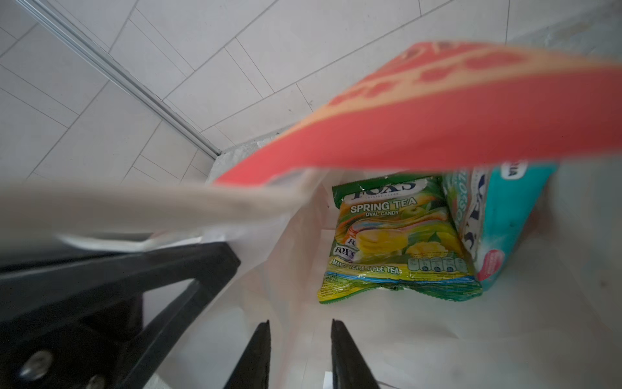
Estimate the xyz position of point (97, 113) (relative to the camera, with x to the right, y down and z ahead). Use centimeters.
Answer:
(-49.8, -21.0, 53.1)

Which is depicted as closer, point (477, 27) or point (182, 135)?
point (477, 27)

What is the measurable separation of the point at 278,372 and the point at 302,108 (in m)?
0.475

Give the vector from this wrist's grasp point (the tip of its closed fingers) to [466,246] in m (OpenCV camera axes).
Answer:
(0.144, -0.017, 0.096)

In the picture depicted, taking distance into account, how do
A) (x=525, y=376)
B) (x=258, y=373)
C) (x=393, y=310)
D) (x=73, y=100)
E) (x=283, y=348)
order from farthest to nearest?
(x=73, y=100) > (x=283, y=348) > (x=393, y=310) > (x=525, y=376) > (x=258, y=373)

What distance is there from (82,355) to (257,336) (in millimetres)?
78

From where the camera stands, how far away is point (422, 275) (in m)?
0.201

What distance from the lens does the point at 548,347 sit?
16.7cm

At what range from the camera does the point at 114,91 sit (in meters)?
0.556

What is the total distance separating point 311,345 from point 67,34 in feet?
2.543

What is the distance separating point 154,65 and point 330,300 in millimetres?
631

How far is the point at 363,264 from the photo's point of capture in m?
0.239

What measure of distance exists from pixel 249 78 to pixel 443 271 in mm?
495

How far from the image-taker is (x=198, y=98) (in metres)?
0.578

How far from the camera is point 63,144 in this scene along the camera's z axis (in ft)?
1.595

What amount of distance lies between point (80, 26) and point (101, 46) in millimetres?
41

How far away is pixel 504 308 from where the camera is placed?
0.629ft

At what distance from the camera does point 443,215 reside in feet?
0.725

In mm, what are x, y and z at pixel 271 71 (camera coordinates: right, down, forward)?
(-65, -263, 458)

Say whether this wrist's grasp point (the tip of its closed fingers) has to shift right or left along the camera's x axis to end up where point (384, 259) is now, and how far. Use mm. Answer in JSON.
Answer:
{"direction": "right", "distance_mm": 87}

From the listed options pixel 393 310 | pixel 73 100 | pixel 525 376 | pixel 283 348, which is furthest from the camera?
pixel 73 100

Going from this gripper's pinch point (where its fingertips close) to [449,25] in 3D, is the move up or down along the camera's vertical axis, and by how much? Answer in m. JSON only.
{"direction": "up", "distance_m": 0.299}

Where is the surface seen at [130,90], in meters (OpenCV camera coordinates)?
(-0.453, -0.284, 0.576)

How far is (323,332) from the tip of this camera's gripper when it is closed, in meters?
0.203

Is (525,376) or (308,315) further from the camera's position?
(308,315)

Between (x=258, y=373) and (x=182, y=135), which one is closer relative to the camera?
(x=258, y=373)

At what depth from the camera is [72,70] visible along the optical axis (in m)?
0.499
